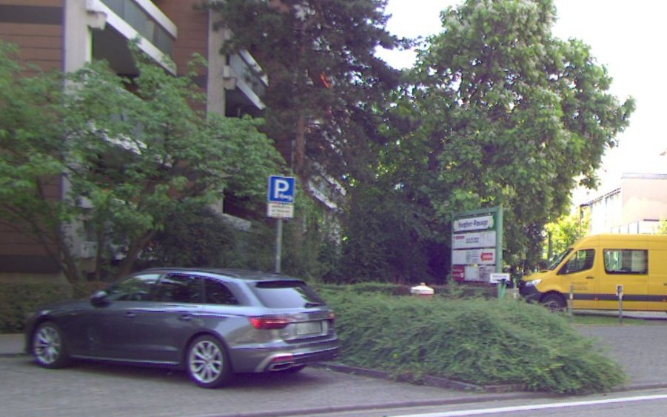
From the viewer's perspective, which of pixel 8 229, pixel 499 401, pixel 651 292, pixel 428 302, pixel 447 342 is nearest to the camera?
pixel 499 401

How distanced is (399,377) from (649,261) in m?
14.3

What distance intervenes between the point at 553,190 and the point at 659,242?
588 centimetres

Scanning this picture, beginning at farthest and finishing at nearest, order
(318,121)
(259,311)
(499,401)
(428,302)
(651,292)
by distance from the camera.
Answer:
(318,121)
(651,292)
(428,302)
(259,311)
(499,401)

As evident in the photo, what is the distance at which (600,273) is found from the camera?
2130cm

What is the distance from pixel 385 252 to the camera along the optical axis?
24856 mm

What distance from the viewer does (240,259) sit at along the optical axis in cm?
2084

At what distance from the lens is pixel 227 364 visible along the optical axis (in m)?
9.25

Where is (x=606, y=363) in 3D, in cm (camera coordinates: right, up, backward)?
(391, -213, -989)

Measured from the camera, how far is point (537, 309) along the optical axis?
11.2 m

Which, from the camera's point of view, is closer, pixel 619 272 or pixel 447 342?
pixel 447 342

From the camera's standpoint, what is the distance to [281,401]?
7.98 m

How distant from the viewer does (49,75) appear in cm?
1567

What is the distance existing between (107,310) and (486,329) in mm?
5646

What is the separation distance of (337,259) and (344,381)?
13801 millimetres

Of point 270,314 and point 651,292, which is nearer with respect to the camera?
point 270,314

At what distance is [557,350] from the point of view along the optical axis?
31.6 ft

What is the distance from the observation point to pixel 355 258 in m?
23.6

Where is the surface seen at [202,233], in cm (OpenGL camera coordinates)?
(-297, -60, -1805)

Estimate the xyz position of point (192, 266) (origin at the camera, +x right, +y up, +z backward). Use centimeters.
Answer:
(-333, -139, -1871)

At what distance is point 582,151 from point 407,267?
28.8 feet

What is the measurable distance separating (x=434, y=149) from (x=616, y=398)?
646 inches

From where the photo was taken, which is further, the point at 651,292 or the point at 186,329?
the point at 651,292
